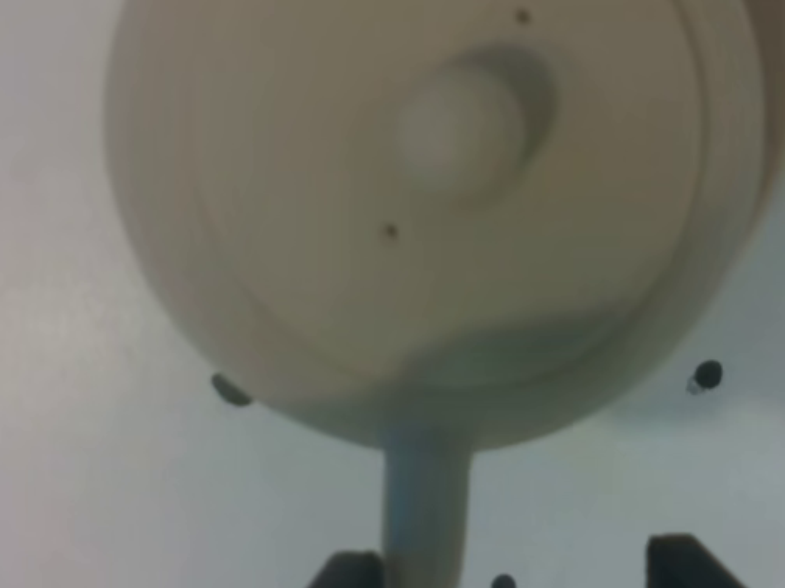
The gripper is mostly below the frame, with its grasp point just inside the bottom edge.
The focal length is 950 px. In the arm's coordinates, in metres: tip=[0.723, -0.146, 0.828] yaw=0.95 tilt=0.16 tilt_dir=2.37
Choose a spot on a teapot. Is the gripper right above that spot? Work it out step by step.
Teapot: at (443, 175)
Going straight down, the gripper lands at: (468, 410)
Offset right in the picture ≈ -0.005 m
Offset up in the picture ≈ 0.047 m
Picture right, in the arm's axes = (cos(yaw), sin(yaw)) = (cos(0.95), sin(0.95)) = (0.582, 0.813)
Picture up, in the arm's axes = (-sin(yaw), cos(yaw)) = (-0.813, 0.582)
Move = offset right × picture right + offset up × picture up = -0.005 × (0.582, 0.813) + 0.047 × (-0.813, 0.582) = (-0.041, 0.023) m
Target = tip + move = (0.723, -0.146) + (-0.041, 0.023) = (0.682, -0.123) m
Length of the move = √((-0.041)² + 0.023²) = 0.047 m
Lined up (within 0.02 m)? 0.047 ≥ 0.02, so no
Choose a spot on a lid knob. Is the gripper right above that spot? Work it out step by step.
Lid knob: at (461, 120)
Going straight down, the gripper lands at: (468, 410)
Offset right in the picture ≈ -0.003 m
Offset up in the picture ≈ 0.056 m
Picture right, in the arm's axes = (cos(yaw), sin(yaw)) = (cos(0.95), sin(0.95)) = (0.582, 0.813)
Picture up, in the arm's axes = (-sin(yaw), cos(yaw)) = (-0.813, 0.582)
Move = offset right × picture right + offset up × picture up = -0.003 × (0.582, 0.813) + 0.056 × (-0.813, 0.582) = (-0.047, 0.030) m
Target = tip + move = (0.723, -0.146) + (-0.047, 0.030) = (0.676, -0.116) m
Length of the move = √((-0.047)² + 0.030²) = 0.056 m
Lined up (within 0.02 m)? 0.056 ≥ 0.02, so no
